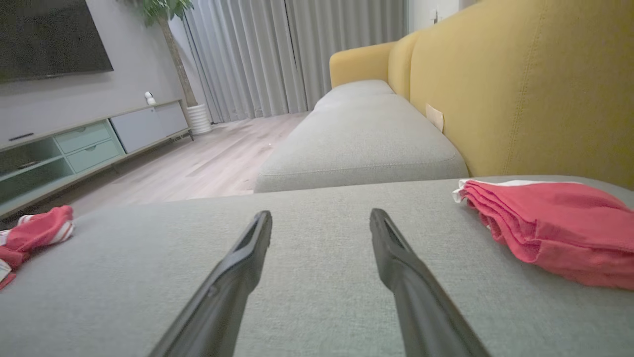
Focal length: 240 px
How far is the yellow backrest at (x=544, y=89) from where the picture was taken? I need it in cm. Roughly 40.7 cm
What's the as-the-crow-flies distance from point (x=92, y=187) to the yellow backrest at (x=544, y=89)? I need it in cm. Roughly 279.5 cm
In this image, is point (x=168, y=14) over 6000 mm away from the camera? No
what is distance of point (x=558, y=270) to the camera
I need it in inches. Roughly 7.7 in
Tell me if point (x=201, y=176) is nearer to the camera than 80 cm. No
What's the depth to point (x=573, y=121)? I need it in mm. Roughly 411 mm
